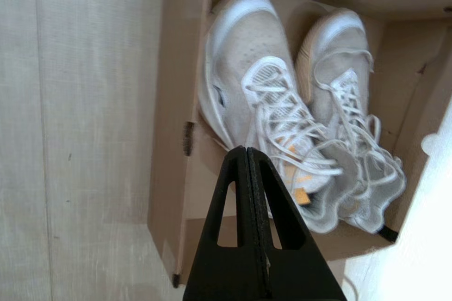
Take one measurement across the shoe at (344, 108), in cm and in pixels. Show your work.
Real size ≈ 28.1 cm
Edge pixels: (320, 19), (378, 230)
Apparent size = √((378 − 320)² + (230 − 19)²) = 219 px
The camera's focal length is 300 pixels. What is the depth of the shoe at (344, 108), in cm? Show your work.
Distance from the camera = focal length × real size ÷ apparent size = 300 × 28.1 ÷ 219 = 38.5 cm
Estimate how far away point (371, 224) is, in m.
0.40
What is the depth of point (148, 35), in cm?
33.6
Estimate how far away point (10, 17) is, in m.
0.28
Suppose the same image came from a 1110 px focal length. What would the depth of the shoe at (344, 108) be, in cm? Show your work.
Distance from the camera = focal length × real size ÷ apparent size = 1110 × 28.1 ÷ 219 = 142.4 cm
